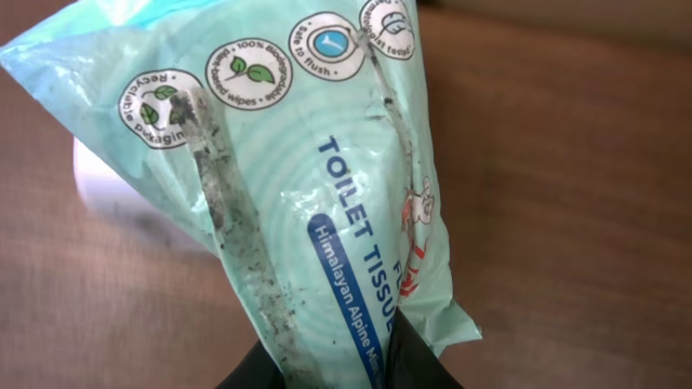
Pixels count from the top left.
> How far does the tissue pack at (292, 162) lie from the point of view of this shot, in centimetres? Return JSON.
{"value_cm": 6.5}
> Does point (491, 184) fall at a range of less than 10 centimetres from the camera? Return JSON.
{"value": false}
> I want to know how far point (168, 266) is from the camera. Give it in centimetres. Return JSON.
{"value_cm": 16.0}
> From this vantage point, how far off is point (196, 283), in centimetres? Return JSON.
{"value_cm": 15.8}
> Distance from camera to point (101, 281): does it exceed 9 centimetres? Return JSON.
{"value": true}
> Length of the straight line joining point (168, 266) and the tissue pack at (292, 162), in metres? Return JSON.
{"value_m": 0.125}
